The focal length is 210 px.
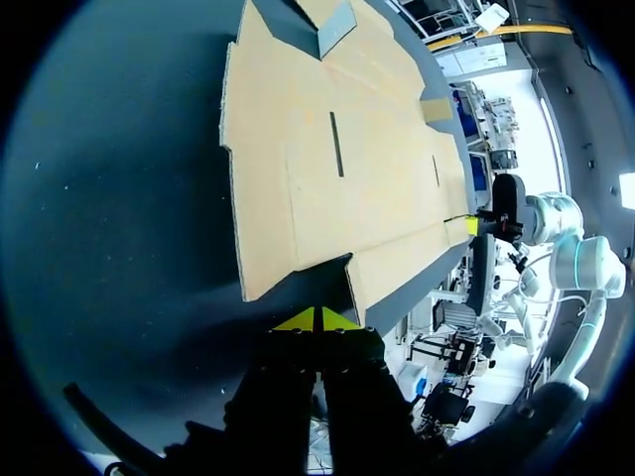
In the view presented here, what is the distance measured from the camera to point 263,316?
91mm

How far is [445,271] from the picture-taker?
276 mm

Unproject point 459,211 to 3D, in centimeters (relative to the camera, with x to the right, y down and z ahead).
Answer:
(22.2, -3.3, 27.6)

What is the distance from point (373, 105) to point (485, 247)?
4.100ft

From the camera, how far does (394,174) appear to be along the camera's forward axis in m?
0.16

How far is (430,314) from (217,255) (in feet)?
6.00

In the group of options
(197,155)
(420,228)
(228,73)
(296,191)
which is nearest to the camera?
(228,73)

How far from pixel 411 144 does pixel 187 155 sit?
20.4 centimetres

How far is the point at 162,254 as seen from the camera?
63mm

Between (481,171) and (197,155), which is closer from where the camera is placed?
(197,155)

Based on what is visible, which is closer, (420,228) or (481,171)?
(420,228)

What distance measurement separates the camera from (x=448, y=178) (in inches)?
10.75

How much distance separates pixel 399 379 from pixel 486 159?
13.110ft

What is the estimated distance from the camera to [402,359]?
1.82 m

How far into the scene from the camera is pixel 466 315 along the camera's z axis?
1.40 m

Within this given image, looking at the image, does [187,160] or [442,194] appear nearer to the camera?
[187,160]

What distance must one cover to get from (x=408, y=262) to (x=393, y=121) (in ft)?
0.43

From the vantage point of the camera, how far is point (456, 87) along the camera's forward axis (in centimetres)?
281.6

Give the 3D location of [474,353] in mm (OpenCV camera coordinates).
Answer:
(1442, 1122, 1292)

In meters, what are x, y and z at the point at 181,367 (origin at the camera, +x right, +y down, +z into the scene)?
(-0.060, 0.059, 0.062)

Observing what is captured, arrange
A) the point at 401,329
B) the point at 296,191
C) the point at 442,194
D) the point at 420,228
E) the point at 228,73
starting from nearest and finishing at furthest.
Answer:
the point at 228,73, the point at 296,191, the point at 420,228, the point at 442,194, the point at 401,329

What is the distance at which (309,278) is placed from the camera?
4.26 inches

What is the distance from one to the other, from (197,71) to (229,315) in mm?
116
